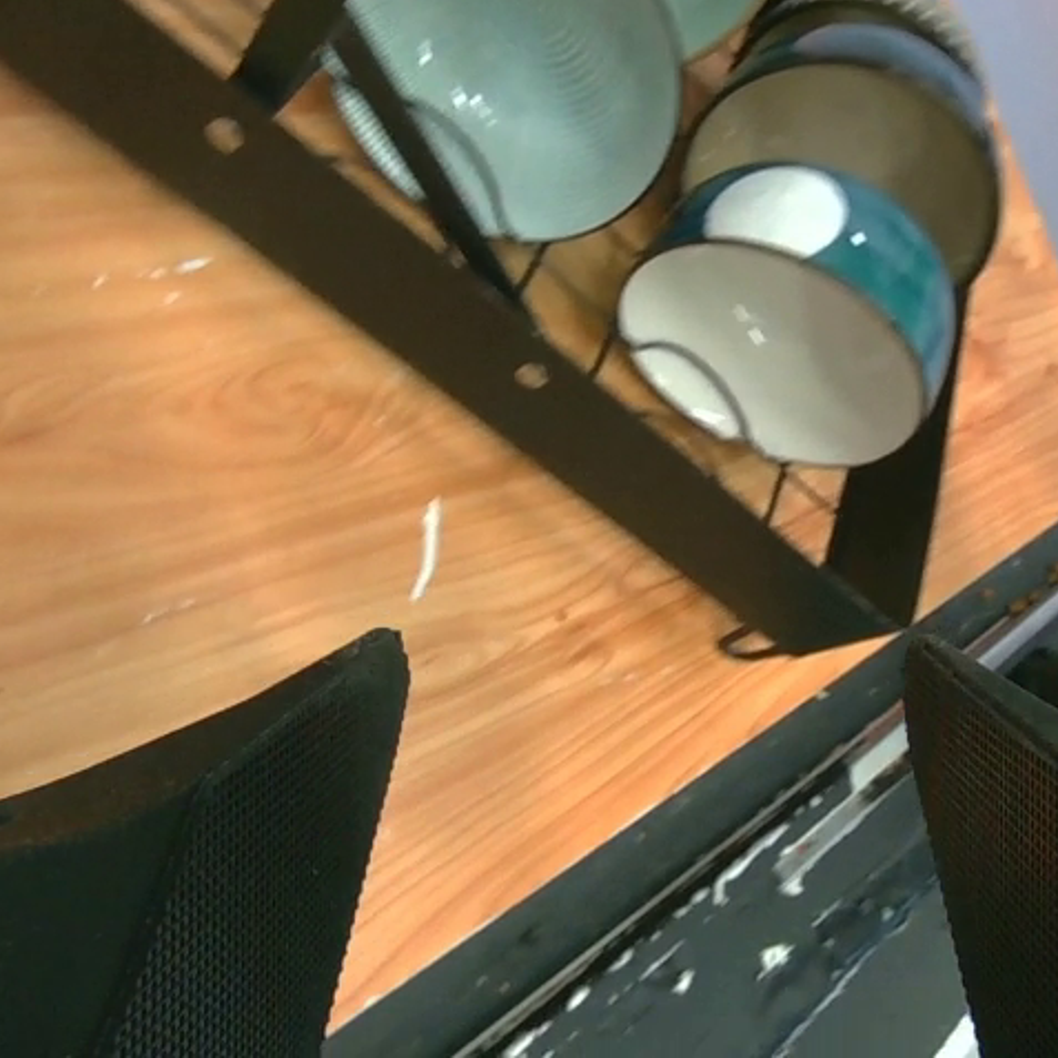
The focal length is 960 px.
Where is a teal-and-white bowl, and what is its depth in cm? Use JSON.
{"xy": [786, 298], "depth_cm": 31.6}
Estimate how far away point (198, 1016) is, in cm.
8.3
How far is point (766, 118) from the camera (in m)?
0.343
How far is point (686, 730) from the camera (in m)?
0.349
